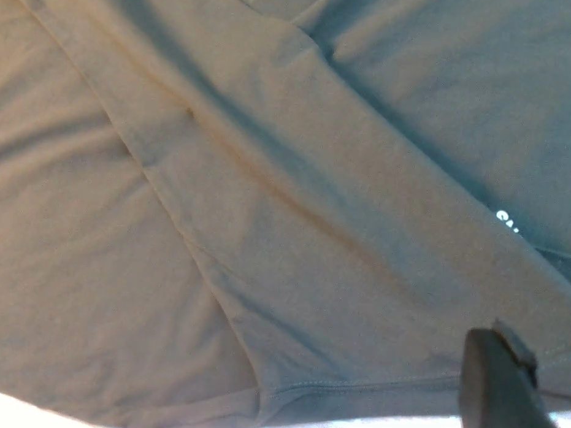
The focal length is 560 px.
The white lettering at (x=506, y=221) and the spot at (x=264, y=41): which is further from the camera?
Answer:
Probably the spot at (x=264, y=41).
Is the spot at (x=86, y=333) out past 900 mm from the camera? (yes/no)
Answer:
no
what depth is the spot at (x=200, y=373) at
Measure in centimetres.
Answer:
Approximately 33.2 cm.
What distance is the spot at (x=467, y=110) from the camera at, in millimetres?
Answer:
About 344 mm.
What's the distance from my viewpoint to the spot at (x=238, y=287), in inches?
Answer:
13.6 in.
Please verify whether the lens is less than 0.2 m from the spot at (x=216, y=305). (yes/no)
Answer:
no
